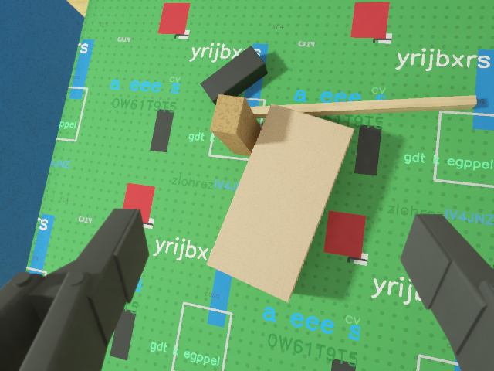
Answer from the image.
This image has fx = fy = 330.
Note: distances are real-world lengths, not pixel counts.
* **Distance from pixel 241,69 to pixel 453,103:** 21.0 centimeters
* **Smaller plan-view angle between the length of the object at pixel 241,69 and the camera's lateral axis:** 34 deg
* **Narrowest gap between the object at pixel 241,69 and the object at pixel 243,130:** 3.1 centimeters
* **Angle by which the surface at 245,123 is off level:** 90 deg
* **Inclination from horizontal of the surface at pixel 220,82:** 0 deg
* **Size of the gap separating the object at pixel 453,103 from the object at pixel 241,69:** 1.3 centimeters
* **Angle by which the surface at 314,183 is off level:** 0 deg
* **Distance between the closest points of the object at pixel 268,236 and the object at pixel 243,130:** 0.8 centimeters
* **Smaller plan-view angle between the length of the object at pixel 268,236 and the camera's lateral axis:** 68 deg
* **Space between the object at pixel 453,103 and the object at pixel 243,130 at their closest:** 0.7 centimeters
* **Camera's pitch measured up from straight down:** 15 deg
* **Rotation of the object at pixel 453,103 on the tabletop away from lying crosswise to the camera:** 2 deg
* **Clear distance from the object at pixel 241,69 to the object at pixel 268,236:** 5.1 centimeters
